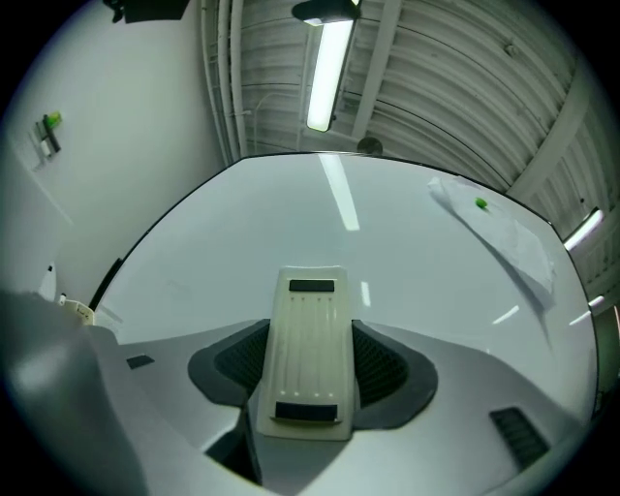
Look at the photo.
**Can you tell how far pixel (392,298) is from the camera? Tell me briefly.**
Its depth is about 11.2 cm.

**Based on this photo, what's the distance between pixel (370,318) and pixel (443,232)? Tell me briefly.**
My estimate is 16.1 cm.

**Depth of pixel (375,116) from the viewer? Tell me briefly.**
Its depth is about 100.8 cm.

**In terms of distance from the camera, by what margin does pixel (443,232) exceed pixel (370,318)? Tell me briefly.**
About 5.3 cm further away.

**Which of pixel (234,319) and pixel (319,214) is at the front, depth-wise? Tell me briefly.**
Pixel (234,319), it seems.

